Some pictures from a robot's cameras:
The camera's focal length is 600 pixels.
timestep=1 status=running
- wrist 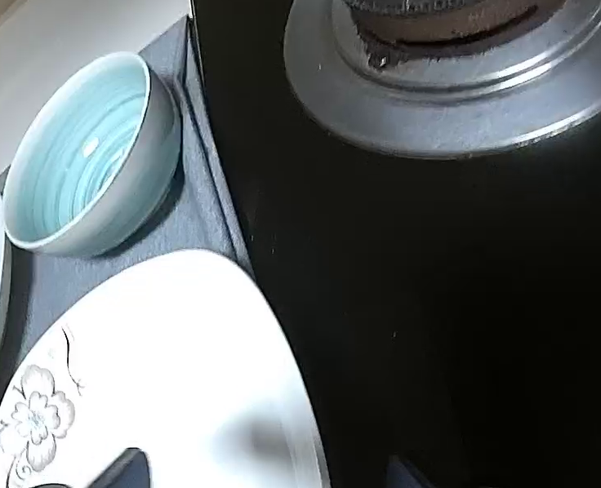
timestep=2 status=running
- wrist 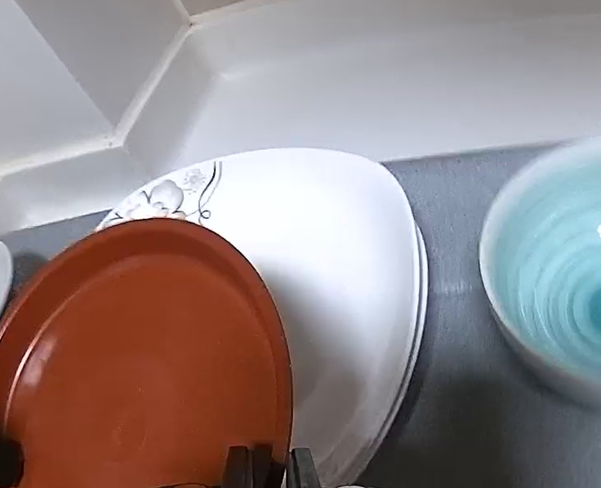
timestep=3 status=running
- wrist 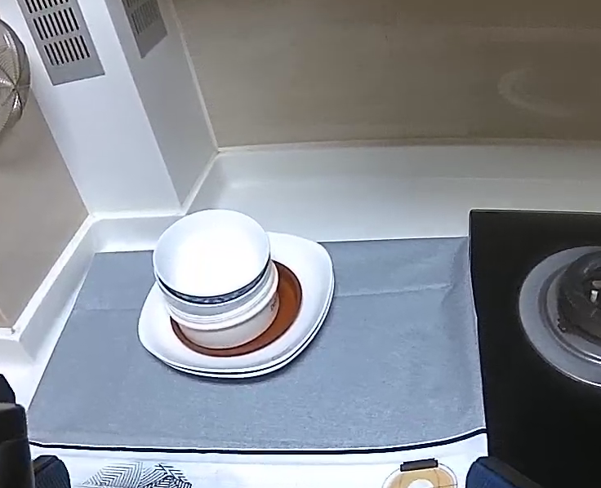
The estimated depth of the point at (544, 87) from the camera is 73.0 centimeters.
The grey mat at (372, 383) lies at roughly 58.6 centimeters from the camera.
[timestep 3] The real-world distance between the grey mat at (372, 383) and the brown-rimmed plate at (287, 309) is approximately 12.5 centimeters.
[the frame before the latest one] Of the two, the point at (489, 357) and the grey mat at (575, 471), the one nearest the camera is the grey mat at (575, 471).
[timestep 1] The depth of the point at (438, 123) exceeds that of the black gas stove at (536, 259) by 4.1 centimeters.
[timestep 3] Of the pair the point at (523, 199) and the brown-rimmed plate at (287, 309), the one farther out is the point at (523, 199).
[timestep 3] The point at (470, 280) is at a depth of 66.4 centimeters.
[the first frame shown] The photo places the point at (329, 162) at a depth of 26.9 centimeters.
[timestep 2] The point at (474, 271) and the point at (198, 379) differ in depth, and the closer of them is the point at (198, 379).
